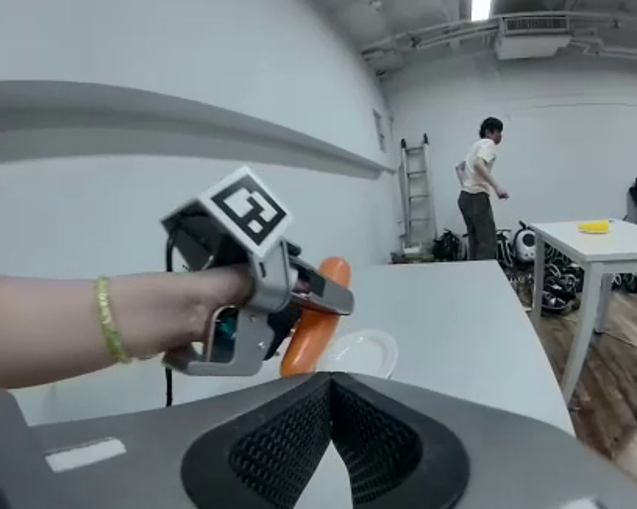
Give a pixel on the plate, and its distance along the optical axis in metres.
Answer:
(367, 353), 0.376 metres

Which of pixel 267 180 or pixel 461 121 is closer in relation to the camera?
pixel 267 180

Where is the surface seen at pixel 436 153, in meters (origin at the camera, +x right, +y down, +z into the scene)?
(1.702, -1.470, 3.035)

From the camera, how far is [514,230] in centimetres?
266.7

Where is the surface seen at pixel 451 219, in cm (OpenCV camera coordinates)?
(192.5, -50.7, 309.3)

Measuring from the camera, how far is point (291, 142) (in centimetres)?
137.9

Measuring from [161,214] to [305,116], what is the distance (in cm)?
102.0

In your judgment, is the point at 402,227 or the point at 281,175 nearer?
the point at 281,175

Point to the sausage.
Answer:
(309, 317)

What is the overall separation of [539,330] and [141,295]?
6.705ft

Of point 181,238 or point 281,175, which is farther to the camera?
point 281,175

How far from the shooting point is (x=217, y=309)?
17.4 cm

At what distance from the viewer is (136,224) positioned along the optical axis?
682mm

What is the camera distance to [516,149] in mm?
2455

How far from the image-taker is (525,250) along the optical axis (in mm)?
2190

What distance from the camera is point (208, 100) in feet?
2.480

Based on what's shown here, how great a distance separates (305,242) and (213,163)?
2.393ft

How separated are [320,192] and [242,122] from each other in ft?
2.666

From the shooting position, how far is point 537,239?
3.512ft
